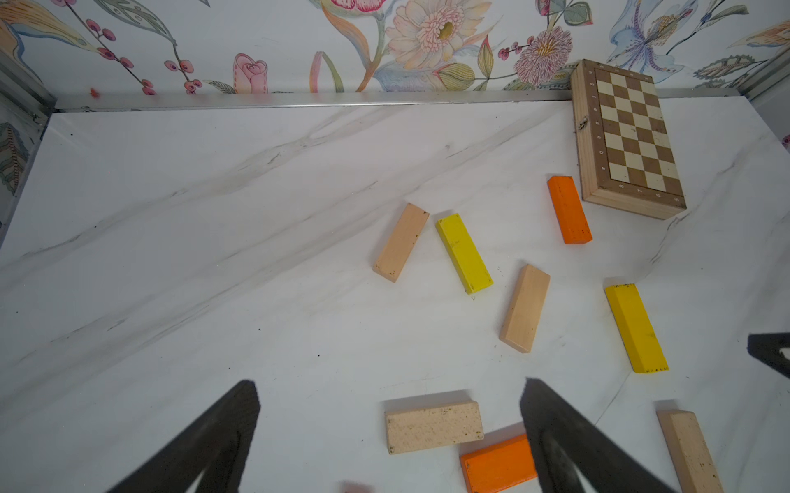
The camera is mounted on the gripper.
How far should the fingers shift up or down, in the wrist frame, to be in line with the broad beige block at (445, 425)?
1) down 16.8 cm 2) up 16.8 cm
1
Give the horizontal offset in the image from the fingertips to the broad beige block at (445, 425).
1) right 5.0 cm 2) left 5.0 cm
1
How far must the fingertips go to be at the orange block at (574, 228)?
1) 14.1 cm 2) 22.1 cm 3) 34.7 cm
3
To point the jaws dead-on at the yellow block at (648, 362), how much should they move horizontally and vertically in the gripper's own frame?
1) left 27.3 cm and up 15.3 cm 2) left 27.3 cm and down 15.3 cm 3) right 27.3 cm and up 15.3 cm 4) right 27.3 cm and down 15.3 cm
4
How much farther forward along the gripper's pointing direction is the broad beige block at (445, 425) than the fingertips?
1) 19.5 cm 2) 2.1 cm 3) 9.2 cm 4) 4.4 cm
3
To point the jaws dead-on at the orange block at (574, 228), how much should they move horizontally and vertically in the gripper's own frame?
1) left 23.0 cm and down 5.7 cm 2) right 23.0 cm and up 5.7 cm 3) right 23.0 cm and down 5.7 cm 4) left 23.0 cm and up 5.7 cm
3
